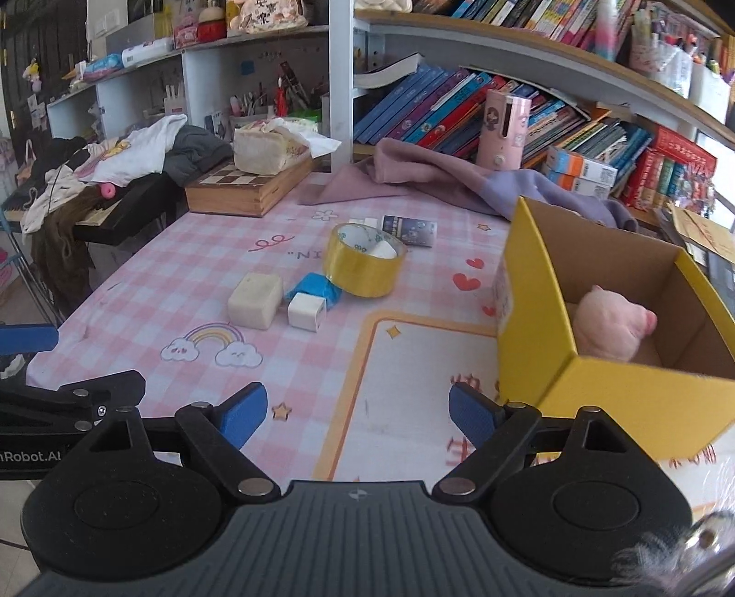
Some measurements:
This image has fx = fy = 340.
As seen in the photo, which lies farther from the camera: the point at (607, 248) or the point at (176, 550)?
the point at (607, 248)
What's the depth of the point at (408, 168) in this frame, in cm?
52.2 cm
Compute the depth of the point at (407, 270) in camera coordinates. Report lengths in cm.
40.1 cm
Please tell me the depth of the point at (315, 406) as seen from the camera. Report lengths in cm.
26.3 cm
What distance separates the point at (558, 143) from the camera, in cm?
53.6 cm
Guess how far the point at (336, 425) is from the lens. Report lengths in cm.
25.1 cm
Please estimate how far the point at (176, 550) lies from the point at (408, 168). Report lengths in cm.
56.1 cm
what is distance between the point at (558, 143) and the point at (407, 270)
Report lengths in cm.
45.8 cm
